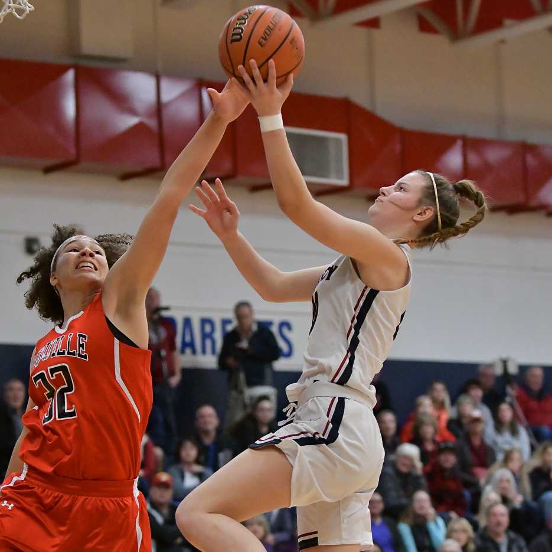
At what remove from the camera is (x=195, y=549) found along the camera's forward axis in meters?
10.3

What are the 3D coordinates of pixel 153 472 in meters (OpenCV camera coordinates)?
(-1.17, 1.88, 10.90)

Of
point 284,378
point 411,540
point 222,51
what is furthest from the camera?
point 284,378

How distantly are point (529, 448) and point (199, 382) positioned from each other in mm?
4177

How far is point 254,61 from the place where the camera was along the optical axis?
4.21 meters

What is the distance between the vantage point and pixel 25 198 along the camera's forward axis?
12.9 meters

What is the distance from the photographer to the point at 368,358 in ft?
14.2

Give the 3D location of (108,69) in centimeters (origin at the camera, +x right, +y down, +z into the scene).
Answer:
(-190, -233, 1291)

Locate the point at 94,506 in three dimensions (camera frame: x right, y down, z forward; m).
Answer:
(-0.68, 0.86, 4.27)

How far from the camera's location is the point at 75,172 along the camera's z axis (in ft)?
43.6

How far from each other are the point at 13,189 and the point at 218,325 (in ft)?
9.67

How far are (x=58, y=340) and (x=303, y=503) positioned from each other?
115 cm

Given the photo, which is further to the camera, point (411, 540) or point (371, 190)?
point (371, 190)

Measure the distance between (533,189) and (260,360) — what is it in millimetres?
5813

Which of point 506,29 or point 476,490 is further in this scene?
point 506,29

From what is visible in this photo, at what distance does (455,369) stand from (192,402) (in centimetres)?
411

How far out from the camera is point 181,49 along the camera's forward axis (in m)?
14.0

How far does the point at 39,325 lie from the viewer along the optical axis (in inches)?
499

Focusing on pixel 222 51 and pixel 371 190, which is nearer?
pixel 222 51

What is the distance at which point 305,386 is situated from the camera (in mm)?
4319

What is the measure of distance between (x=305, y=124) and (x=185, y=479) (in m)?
5.16

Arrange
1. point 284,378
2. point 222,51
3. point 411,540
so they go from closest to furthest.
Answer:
point 222,51
point 411,540
point 284,378

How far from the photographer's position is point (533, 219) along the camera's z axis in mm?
16834
